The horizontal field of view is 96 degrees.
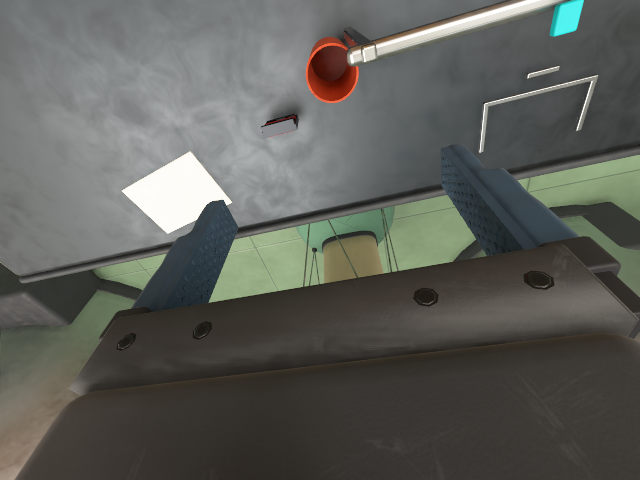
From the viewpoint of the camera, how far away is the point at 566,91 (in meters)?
0.497

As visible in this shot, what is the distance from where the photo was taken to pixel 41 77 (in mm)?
478

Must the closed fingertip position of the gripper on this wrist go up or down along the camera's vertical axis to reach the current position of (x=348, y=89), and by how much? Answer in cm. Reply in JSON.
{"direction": "up", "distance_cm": 18.1}

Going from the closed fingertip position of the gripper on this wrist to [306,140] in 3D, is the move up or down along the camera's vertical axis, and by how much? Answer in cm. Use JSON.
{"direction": "up", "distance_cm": 16.3}

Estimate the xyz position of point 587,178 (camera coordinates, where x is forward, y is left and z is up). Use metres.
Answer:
(1.543, -1.427, 0.328)

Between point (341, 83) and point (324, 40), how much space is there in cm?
6.2

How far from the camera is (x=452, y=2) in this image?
0.421 meters

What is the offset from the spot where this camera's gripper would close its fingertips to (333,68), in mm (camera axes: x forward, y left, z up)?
(315, -17, 251)

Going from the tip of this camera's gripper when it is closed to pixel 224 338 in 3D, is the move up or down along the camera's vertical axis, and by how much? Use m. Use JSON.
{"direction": "down", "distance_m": 0.047}

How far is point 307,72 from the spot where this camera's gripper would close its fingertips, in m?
0.291

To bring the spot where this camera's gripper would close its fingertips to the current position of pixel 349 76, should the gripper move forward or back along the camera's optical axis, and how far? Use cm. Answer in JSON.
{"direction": "forward", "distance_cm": 27.1}

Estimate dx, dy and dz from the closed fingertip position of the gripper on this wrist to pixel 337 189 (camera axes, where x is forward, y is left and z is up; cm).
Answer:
(46.4, -3.2, 8.2)

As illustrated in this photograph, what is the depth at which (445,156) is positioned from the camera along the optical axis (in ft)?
0.425

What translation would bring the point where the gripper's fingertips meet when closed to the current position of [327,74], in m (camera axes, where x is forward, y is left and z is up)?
(0.320, -0.007, 0.244)

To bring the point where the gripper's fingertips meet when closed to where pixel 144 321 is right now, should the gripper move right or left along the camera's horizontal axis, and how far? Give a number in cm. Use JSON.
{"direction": "left", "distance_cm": 5.0}

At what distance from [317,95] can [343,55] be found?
121 millimetres

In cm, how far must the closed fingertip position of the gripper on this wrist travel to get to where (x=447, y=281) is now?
9.9

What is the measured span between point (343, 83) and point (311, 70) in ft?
0.180

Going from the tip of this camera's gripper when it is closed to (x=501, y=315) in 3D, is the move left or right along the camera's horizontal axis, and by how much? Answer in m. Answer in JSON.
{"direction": "right", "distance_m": 0.027}

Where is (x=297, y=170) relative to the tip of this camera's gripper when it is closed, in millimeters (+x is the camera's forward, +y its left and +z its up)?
(436, 50, 116)
